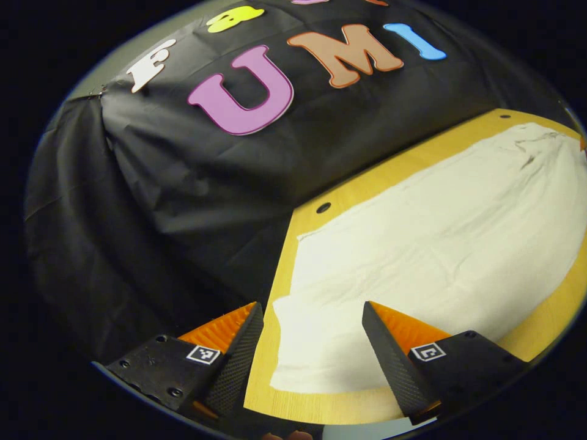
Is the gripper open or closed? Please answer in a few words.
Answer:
It is open.
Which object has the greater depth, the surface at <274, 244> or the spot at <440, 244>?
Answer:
The surface at <274, 244>.
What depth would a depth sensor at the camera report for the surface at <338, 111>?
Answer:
51.2 centimetres.
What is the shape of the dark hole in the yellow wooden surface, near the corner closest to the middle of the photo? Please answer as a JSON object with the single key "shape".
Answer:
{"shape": "round"}
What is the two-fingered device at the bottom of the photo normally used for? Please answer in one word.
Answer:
Grasping
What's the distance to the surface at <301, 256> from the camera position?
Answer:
42.3 centimetres.
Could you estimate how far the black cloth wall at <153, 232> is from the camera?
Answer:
60.3 centimetres.
